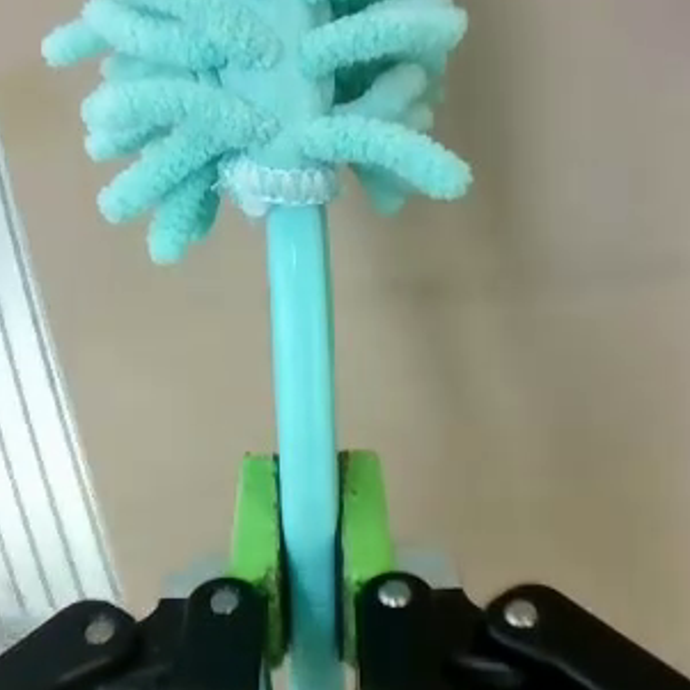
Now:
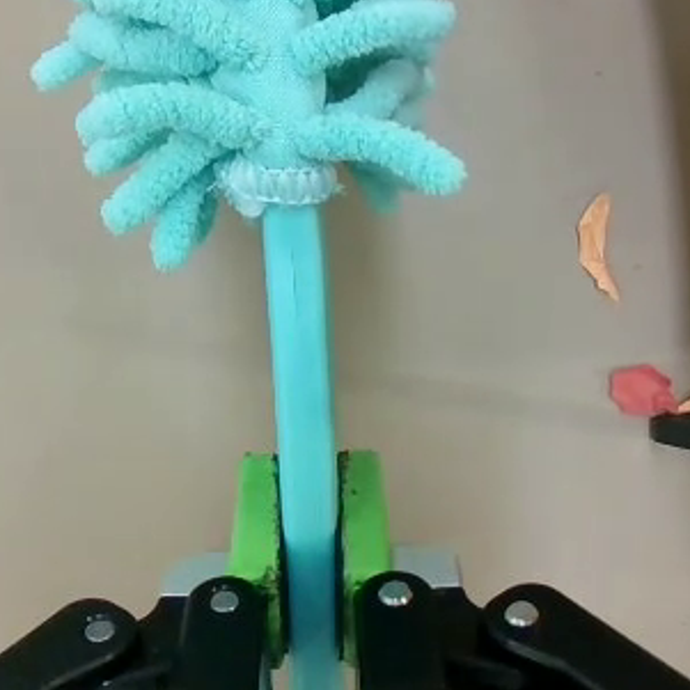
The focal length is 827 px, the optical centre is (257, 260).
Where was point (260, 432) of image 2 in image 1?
[525, 354]
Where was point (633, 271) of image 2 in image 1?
out of view
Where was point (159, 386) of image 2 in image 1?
[414, 338]
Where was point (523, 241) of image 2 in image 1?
out of view
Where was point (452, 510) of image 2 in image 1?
out of view
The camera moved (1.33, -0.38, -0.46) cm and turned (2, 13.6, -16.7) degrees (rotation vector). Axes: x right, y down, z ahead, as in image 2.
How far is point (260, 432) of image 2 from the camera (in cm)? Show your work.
Match in image 1: (525, 354)
Lens distortion: too large to triangulate
Depth by eye ≈ 35.1 cm
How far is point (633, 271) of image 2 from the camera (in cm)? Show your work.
Match in image 1: out of view, so can't triangulate
Depth by eye ≈ 34.1 cm
